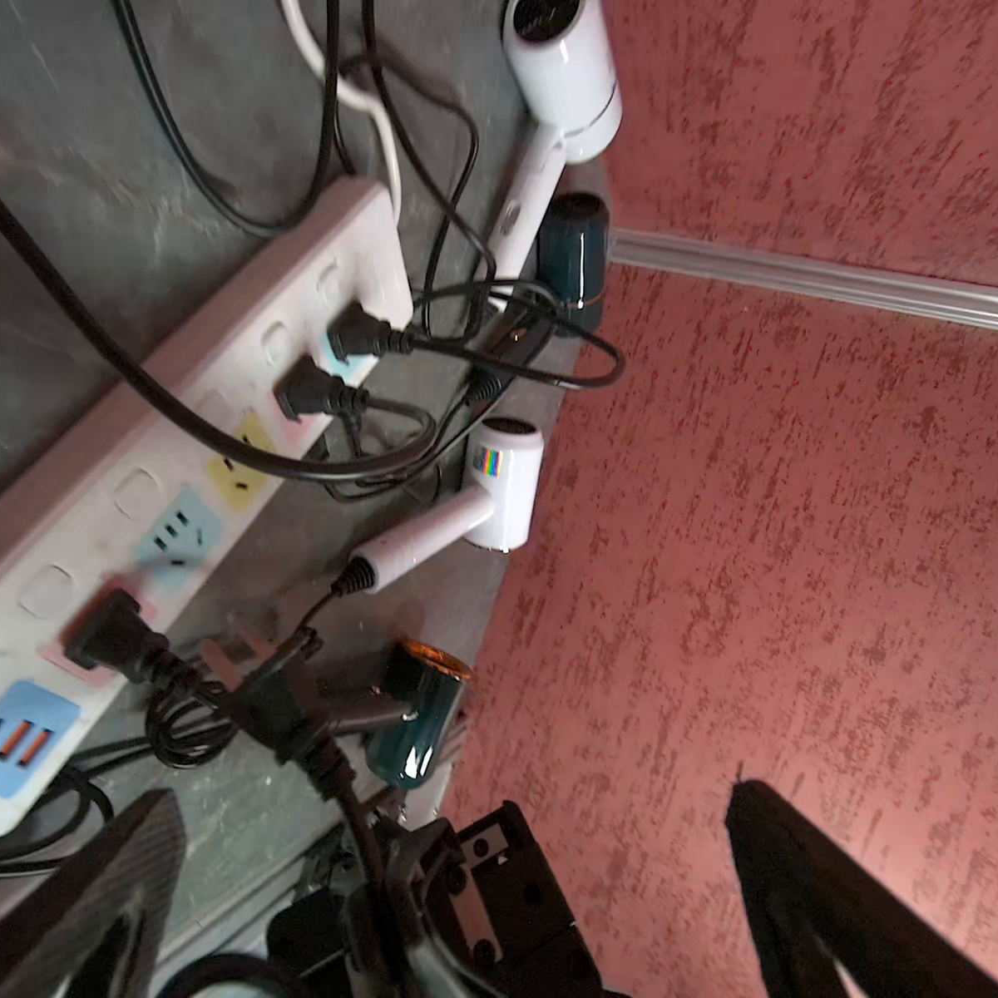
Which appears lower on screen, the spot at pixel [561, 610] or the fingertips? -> the fingertips
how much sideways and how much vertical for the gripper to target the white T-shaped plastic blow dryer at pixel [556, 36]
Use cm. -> 6.7cm to the right, then 17.3cm up
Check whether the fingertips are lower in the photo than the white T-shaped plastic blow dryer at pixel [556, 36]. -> yes
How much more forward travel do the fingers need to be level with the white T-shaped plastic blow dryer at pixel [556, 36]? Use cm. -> 39.0cm
